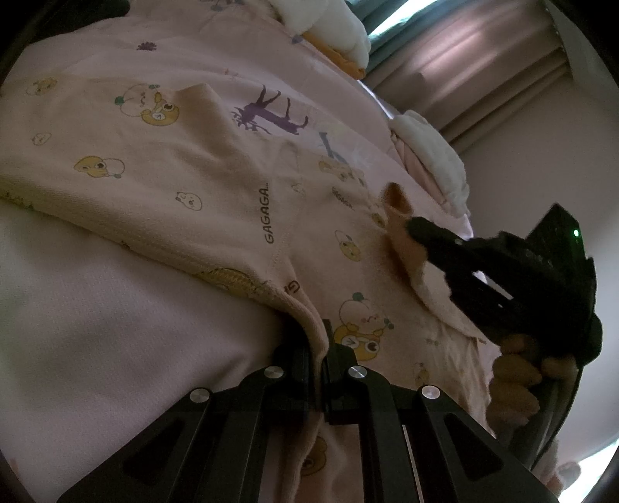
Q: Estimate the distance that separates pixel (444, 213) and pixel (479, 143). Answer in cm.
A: 109.3 cm
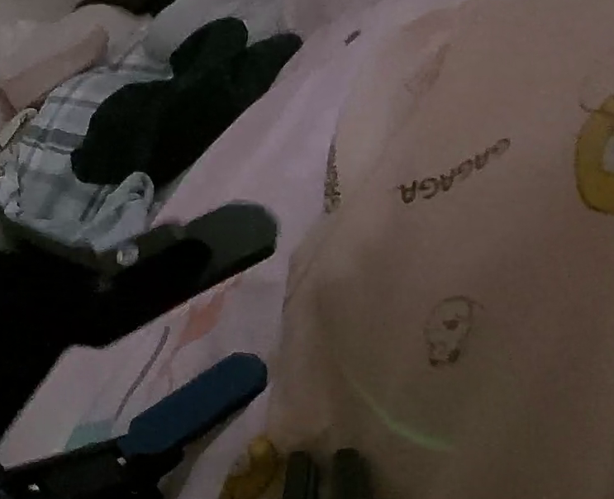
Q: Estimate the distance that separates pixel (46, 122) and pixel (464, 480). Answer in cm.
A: 85.0 cm
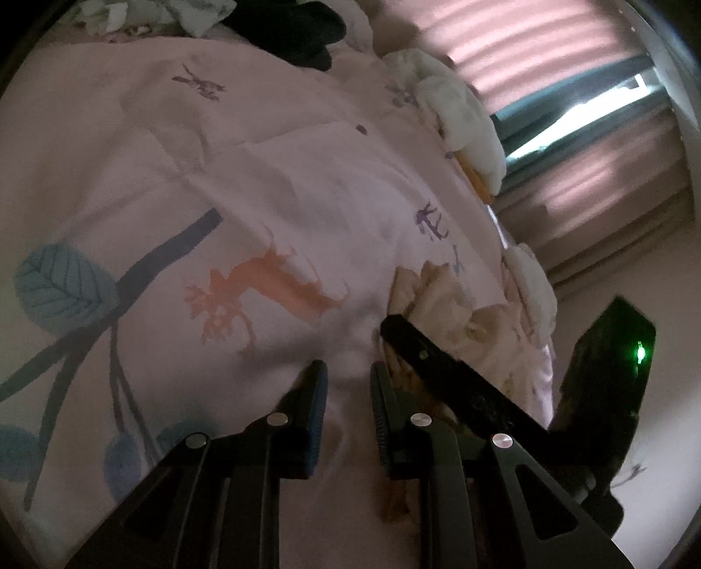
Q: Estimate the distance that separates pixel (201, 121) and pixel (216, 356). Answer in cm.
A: 13.4 cm
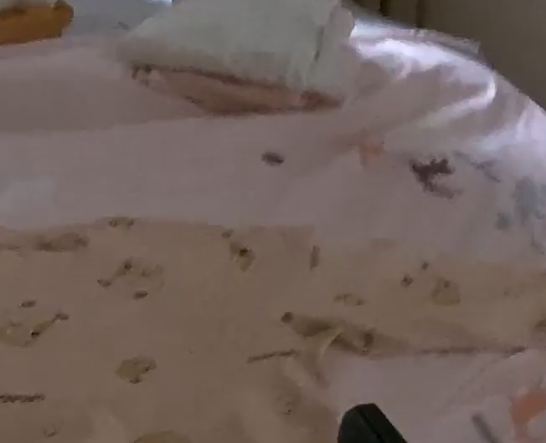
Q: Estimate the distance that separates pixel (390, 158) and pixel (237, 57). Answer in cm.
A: 21.5 cm
